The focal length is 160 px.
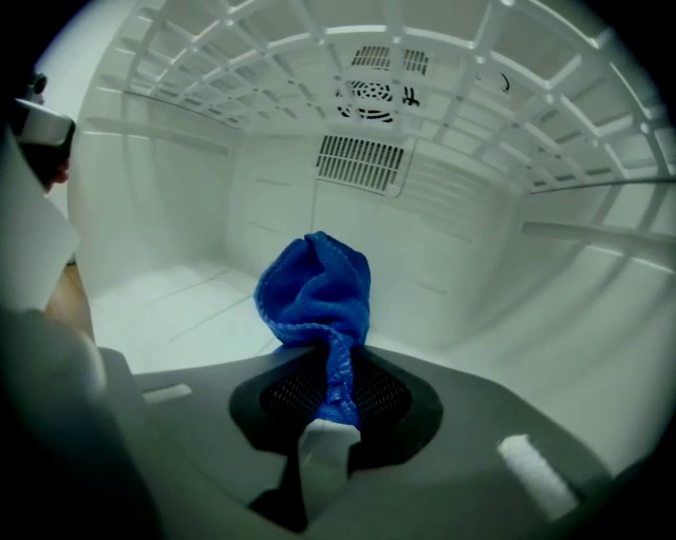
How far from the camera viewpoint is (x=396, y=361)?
0.259 feet

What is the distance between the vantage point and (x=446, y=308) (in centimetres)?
15.2

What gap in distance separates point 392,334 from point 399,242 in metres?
0.108

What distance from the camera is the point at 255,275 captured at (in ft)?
0.707

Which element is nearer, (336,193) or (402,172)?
(402,172)

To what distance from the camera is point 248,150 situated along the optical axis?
177 mm

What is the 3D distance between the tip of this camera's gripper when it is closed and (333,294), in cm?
3.3

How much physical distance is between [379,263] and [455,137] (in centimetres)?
14.9

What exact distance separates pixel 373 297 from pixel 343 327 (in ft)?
0.281

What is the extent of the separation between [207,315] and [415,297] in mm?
215

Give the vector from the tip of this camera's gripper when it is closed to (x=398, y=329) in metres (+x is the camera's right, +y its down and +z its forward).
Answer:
(0.074, 0.021, 0.067)

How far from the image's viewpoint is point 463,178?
0.399 ft

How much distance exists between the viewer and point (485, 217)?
4.78 inches

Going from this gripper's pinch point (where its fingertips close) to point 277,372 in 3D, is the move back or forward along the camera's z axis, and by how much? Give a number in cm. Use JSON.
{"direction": "back", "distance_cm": 4.1}

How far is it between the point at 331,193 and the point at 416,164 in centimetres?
9.4

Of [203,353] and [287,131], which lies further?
[287,131]

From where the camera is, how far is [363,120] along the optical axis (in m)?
0.123

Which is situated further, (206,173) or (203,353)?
(206,173)

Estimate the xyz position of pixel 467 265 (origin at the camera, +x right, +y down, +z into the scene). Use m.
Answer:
(0.128, -0.001, 0.137)

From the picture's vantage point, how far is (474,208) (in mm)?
124

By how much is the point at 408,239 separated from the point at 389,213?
0.033 meters

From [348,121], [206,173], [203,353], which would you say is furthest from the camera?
[206,173]

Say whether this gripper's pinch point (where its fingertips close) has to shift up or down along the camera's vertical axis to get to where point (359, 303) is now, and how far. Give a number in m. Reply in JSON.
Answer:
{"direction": "up", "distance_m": 0.027}

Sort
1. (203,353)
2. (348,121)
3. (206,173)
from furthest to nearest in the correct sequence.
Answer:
(206,173) → (348,121) → (203,353)

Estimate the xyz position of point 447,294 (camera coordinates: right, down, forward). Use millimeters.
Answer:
(112, 30, 150)

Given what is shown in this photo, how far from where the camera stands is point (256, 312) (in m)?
0.154

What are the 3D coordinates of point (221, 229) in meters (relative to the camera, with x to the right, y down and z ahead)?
(-0.183, -0.057, 0.208)
